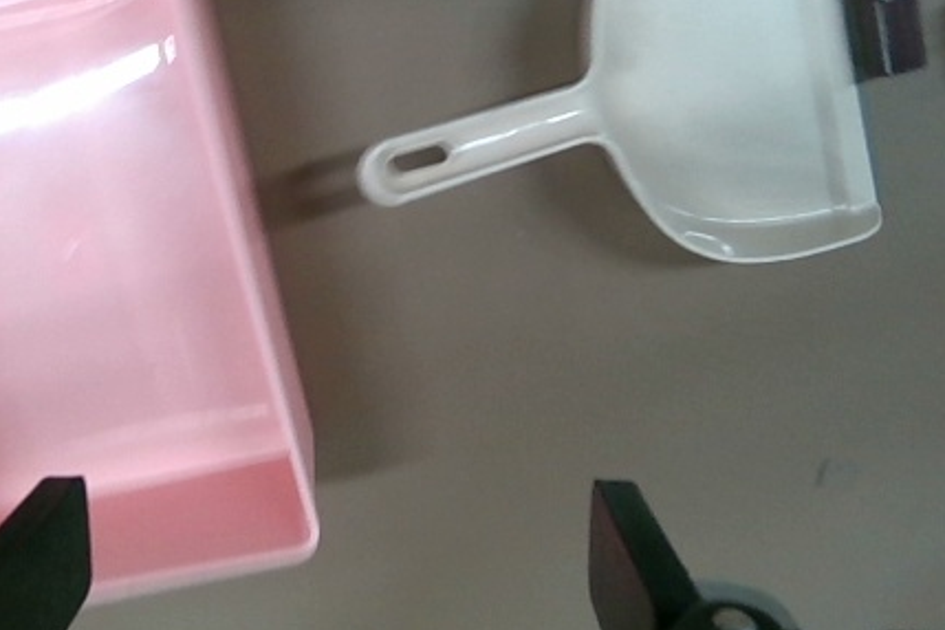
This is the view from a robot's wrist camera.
Prompt: Were the beige dustpan seen at (741, 47) exchanged with an item placed at the very middle of the picture, in which direction, left or right, would the beige dustpan seen at (741, 47) be carried?
Response: Left

Prompt: Suppose you stand behind the camera facing the same way. Which shoulder, right or left, is the pink bin seen at (241, 243) farther from?
Response: Right

Prompt: Measuring sideways from the pink bin seen at (241, 243), which edge of the frame, left or right, could a ruler reach only in the longest distance?
Response: Right

Prompt: Viewed in portrait after an anticlockwise quarter-turn, does the beige dustpan seen at (741, 47) lie toward the top or bottom?
Response: Top

